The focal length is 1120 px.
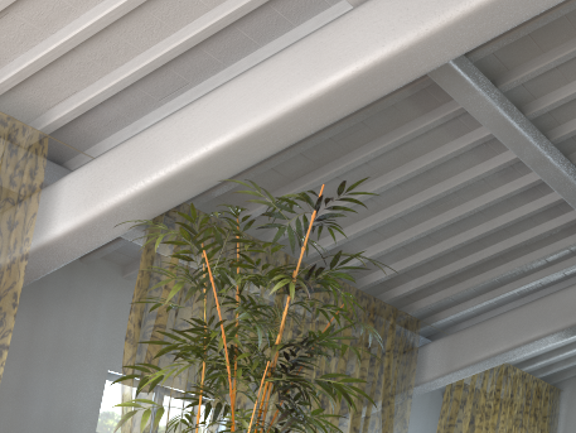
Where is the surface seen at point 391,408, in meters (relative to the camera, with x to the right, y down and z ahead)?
(1.44, 2.68, 15.58)

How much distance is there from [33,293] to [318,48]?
8.64 feet

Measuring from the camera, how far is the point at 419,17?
477cm

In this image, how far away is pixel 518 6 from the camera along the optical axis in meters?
4.72

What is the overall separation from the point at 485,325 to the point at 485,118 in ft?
10.4

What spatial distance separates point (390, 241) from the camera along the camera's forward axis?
25.7ft

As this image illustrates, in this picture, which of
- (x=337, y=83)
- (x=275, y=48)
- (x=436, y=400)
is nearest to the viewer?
(x=337, y=83)

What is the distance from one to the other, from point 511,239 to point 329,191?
74.8 inches

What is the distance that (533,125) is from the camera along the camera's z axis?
22.0 ft

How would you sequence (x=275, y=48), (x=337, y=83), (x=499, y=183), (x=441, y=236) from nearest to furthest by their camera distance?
(x=337, y=83) → (x=275, y=48) → (x=499, y=183) → (x=441, y=236)

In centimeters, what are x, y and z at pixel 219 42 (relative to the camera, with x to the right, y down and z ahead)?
(-33, -84, 543)

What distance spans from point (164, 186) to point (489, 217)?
3.25m

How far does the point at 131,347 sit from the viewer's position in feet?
41.8

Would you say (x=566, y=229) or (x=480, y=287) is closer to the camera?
(x=566, y=229)

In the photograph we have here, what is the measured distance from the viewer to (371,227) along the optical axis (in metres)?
7.49

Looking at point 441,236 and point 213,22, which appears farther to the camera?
point 441,236

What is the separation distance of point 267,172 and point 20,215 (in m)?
3.90

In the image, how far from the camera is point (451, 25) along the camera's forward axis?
473 centimetres

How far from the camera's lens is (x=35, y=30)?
5.04 meters

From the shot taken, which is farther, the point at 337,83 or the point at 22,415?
the point at 22,415

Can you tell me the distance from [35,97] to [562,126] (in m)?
3.25

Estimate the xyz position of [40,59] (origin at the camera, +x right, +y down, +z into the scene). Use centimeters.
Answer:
(-114, -72, 513)

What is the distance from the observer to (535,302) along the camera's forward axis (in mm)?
8785
